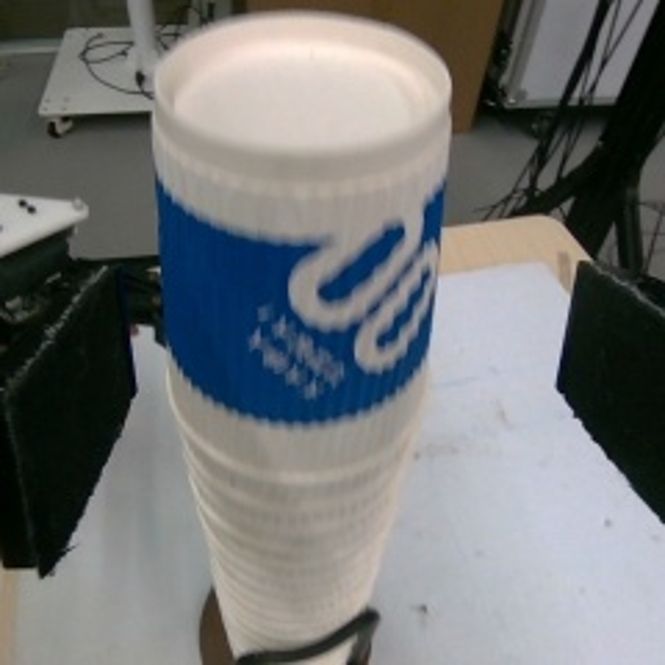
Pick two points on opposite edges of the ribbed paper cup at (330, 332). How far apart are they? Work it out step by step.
True size ≈ 6.1 cm
Edges: (167, 332), (428, 332)
Size in the image = 428 - 167 = 261 px
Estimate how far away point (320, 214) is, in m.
0.107
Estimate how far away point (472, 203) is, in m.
1.775
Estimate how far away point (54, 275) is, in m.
0.350
